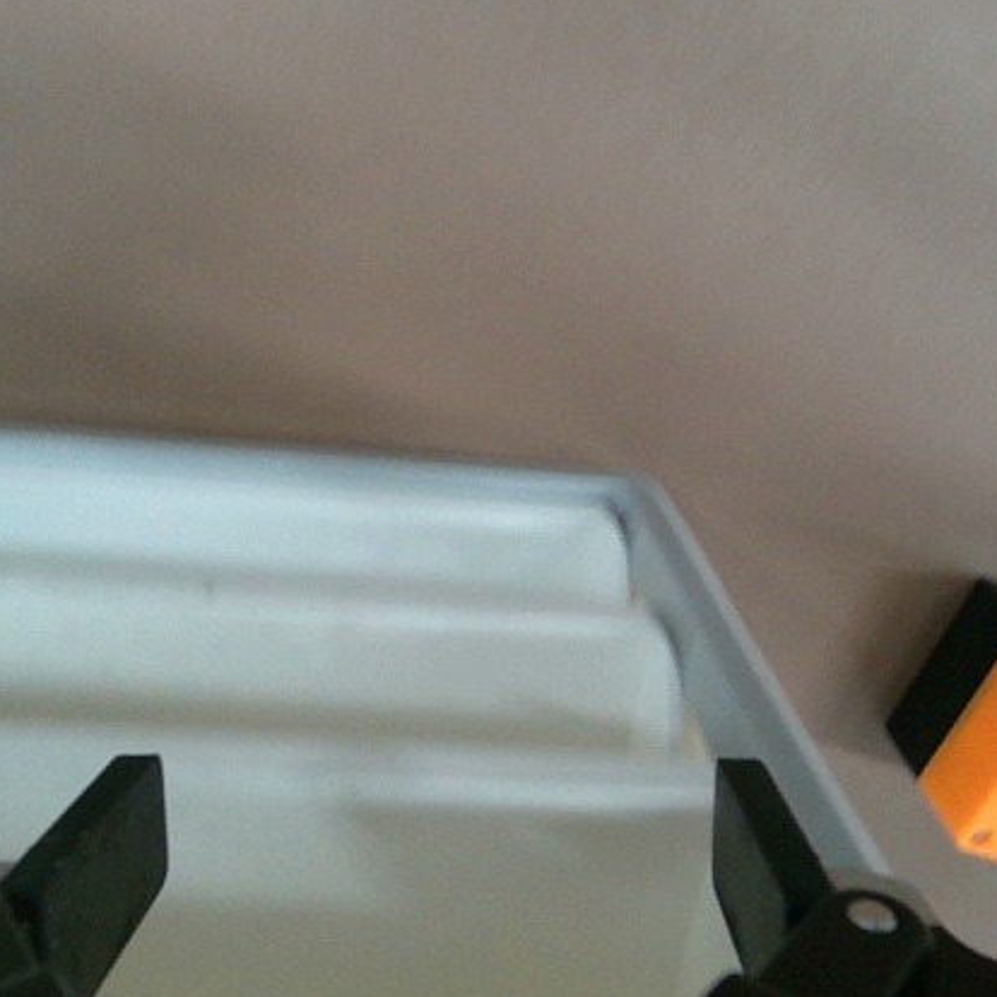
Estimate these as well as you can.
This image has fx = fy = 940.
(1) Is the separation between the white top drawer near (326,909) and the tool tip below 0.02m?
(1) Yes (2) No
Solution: (2) No
